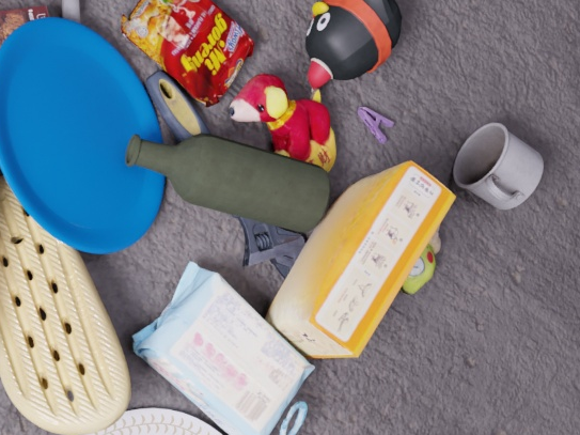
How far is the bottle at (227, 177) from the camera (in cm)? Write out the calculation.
Endpoints: (127, 148), (328, 206)
Actual size ~ 21.1 cm
Size in pixels = sqrt((328 - 127)**2 + (206 - 148)**2) = 209 px
Focal length ~ 980 px
Distance from the camera = focal length * actual size / size in pixels = 980 * 21.1 / 209 = 98.9 cm
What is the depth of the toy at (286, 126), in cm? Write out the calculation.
Endpoints: (229, 106), (337, 144)
Actual size ~ 12.3 cm
Size in pixels = sqrt((337 - 229)**2 + (144 - 106)**2) = 114 px
Distance from the camera = focal length * actual size / size in pixels = 980 * 12.3 / 114 = 105.7 cm
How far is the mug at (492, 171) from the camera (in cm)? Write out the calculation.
Endpoints: (464, 143), (532, 194)
Actual size ~ 10.1 cm
Size in pixels = sqrt((532 - 464)**2 + (194 - 143)**2) = 85 px
Distance from the camera = focal length * actual size / size in pixels = 980 * 10.1 / 85 = 116.4 cm
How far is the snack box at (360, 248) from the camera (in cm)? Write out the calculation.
Endpoints: (417, 163), (300, 350)
Actual size ~ 22.6 cm
Size in pixels = sqrt((417 - 300)**2 + (350 - 163)**2) = 221 px
Distance from the camera = focal length * actual size / size in pixels = 980 * 22.6 / 221 = 100.2 cm
